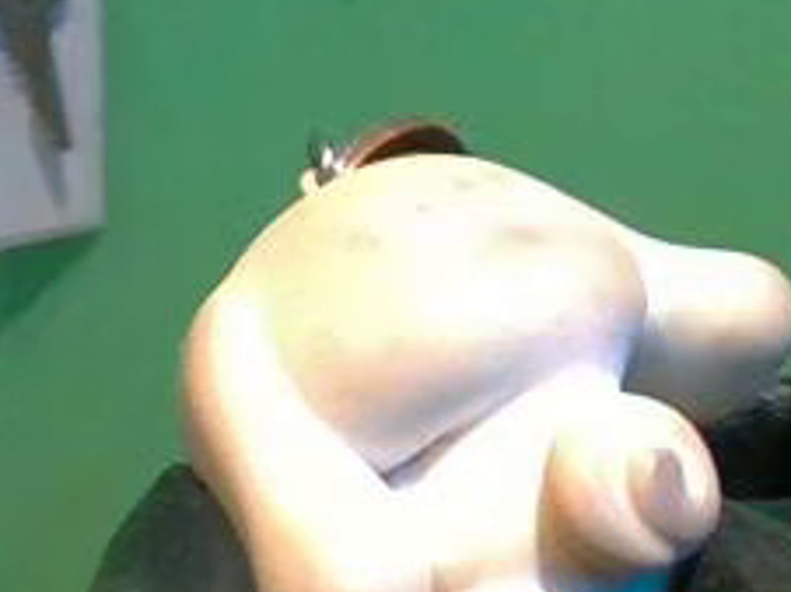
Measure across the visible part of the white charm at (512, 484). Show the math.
True size ≈ 3.6 cm
Opposite edges: (183, 366), (697, 551)
Apparent size = √((697 - 183)² + (551 - 366)²) = 546 px
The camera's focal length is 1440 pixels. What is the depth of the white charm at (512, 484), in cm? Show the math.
Depth = focal length · true size / apparent size = 1440 · 3.6 / 546 = 9.5 cm
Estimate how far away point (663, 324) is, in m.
0.105
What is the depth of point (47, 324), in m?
0.421
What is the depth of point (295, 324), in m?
0.094
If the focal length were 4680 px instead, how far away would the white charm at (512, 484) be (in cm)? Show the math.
Depth = focal length · true size / apparent size = 4680 · 3.6 / 546 = 30.9 cm
